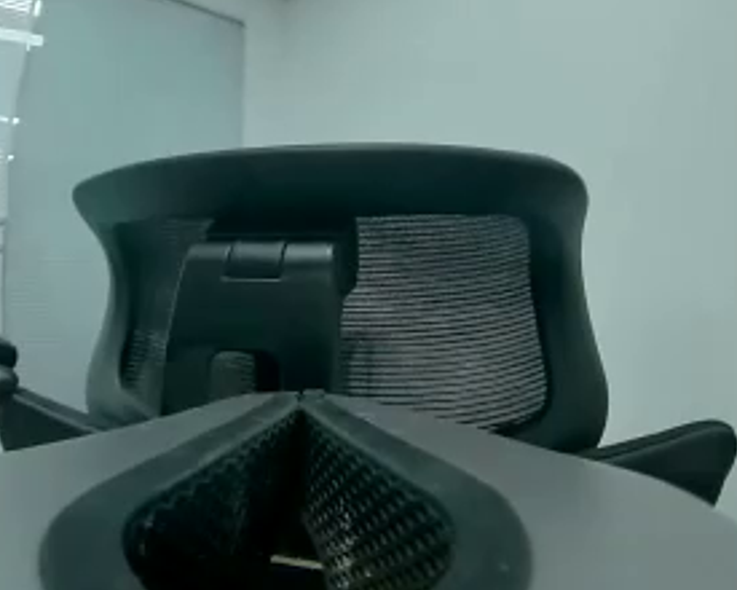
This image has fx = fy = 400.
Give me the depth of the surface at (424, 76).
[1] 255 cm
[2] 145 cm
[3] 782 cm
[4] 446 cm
2
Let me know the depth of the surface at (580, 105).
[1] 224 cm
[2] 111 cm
2
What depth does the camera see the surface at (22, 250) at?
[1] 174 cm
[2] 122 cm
2
